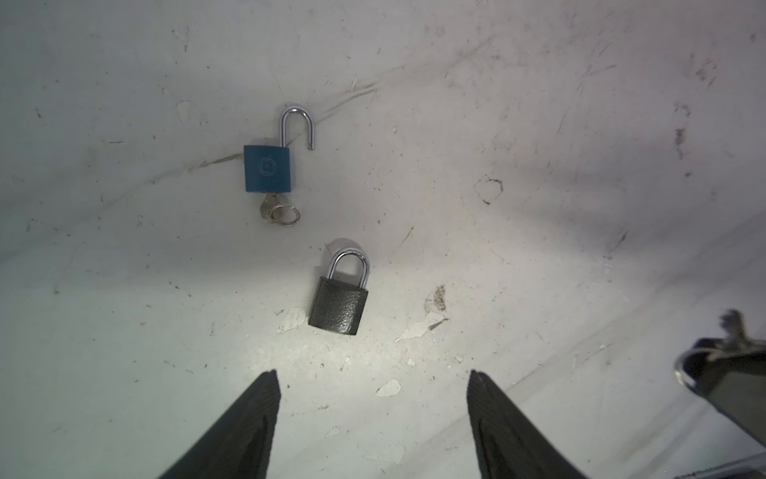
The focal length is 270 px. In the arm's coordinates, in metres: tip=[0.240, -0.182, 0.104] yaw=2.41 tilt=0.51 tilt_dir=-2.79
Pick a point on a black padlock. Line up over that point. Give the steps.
Black padlock: at (341, 298)
Spot straight below the gripper: (342, 320)
Error right in the picture ≈ 0.000 m
Error up in the picture ≈ 0.013 m
Picture right, in the arm's axes = (cos(yaw), sin(yaw)) = (cos(2.41), sin(2.41)) = (-0.744, 0.668)
Picture up, in the arm's axes = (-sin(yaw), cos(yaw)) = (-0.668, -0.744)
Move = error right · picture right + error up · picture up = 0.000 · (-0.744, 0.668) + 0.013 · (-0.668, -0.744) = (-0.009, -0.010) m
Goal = tip + move = (0.240, -0.182) + (-0.009, -0.010) = (0.231, -0.192) m
Length of the move = √((-0.009)² + (-0.010)²) = 0.013 m
Lined up before the move (within 0.02 m)? 0.013 < 0.02, so yes
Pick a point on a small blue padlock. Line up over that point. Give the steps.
Small blue padlock: at (267, 160)
Spot straight below the gripper: (342, 320)
Error right in the picture ≈ -0.042 m
Error up in the picture ≈ 0.090 m
Picture right, in the arm's axes = (cos(yaw), sin(yaw)) = (cos(2.41), sin(2.41)) = (-0.744, 0.668)
Picture up, in the arm's axes = (-sin(yaw), cos(yaw)) = (-0.668, -0.744)
Move = error right · picture right + error up · picture up = -0.042 · (-0.744, 0.668) + 0.090 · (-0.668, -0.744) = (-0.029, -0.095) m
Goal = tip + move = (0.240, -0.182) + (-0.029, -0.095) = (0.211, -0.277) m
Length of the move = √((-0.029)² + (-0.095)²) = 0.099 m
Lined up before the move (within 0.02 m)? 0.099 ≥ 0.02, so no
